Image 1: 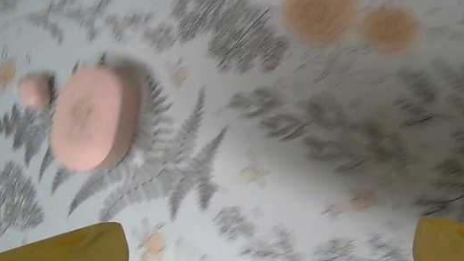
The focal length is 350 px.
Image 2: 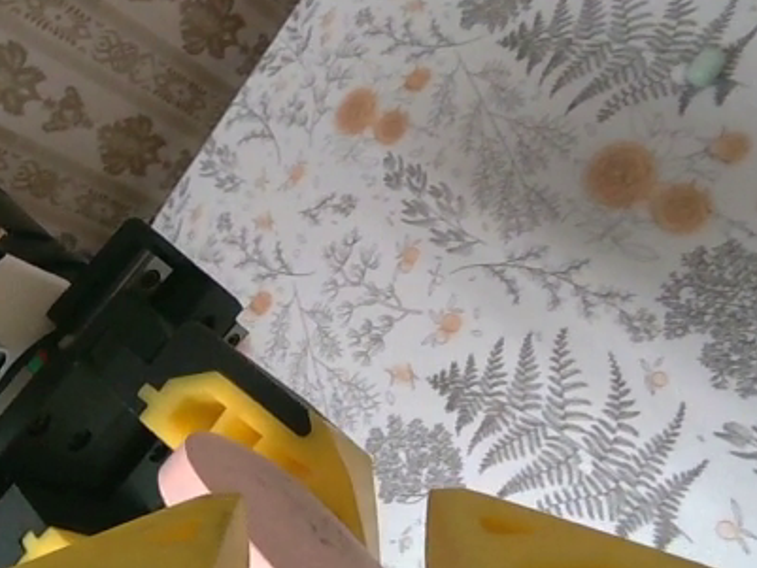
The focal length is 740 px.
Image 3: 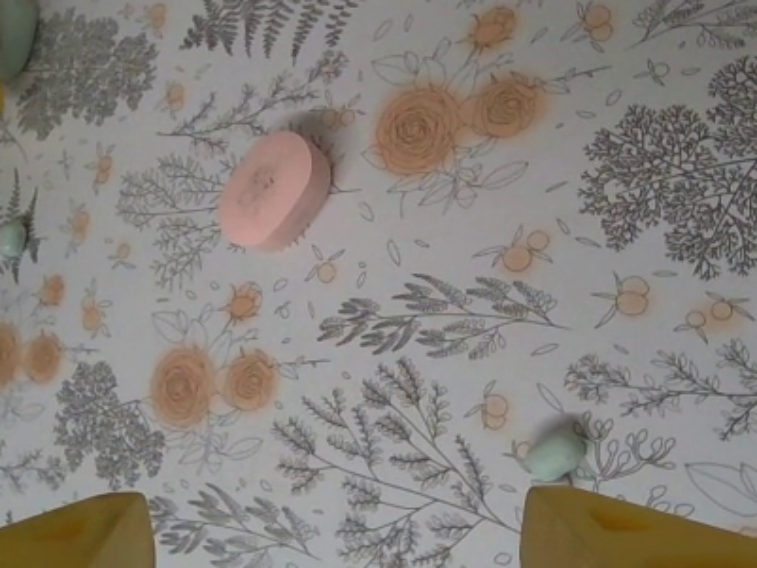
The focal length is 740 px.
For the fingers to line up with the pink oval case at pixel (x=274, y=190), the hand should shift 0.9 inches left.
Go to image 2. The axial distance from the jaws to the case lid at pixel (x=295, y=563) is 0.6 inches.
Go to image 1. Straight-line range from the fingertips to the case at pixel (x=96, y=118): 5.5 inches.
